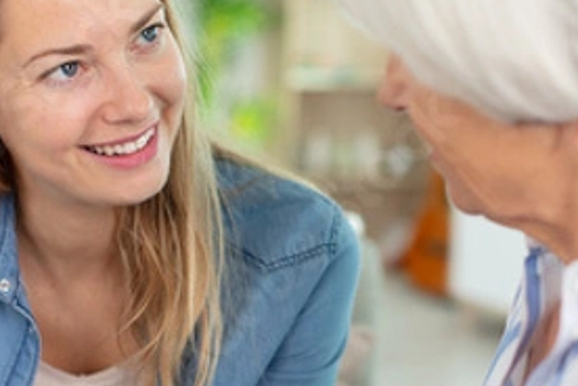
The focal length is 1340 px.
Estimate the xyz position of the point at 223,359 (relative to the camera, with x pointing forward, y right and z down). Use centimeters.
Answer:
(142, -7, 18)

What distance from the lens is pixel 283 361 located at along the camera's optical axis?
146 centimetres

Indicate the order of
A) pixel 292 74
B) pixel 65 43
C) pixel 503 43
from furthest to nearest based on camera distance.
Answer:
pixel 292 74
pixel 65 43
pixel 503 43

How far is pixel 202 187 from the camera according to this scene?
1471 millimetres

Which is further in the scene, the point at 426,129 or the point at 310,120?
the point at 310,120

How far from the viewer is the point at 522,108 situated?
80cm

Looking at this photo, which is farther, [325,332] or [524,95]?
[325,332]

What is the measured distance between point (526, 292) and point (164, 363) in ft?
1.59

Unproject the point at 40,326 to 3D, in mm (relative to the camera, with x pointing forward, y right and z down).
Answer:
(1483, -273, 147)

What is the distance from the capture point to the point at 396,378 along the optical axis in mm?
4335

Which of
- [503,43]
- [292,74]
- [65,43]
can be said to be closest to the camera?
[503,43]

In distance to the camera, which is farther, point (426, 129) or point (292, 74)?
point (292, 74)

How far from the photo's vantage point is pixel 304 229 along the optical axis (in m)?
1.44

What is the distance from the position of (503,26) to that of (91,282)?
2.76 ft

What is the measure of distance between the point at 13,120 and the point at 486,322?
4.03 metres

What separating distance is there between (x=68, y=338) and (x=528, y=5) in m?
0.85

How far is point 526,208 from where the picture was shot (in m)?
0.88

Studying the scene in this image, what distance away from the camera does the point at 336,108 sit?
655 cm

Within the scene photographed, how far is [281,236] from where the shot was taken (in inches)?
56.8

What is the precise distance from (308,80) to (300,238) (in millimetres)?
4786

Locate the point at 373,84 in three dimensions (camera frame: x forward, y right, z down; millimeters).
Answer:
(6316, 400, -508)

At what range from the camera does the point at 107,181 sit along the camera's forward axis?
137 cm

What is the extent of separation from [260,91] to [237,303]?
5.16m
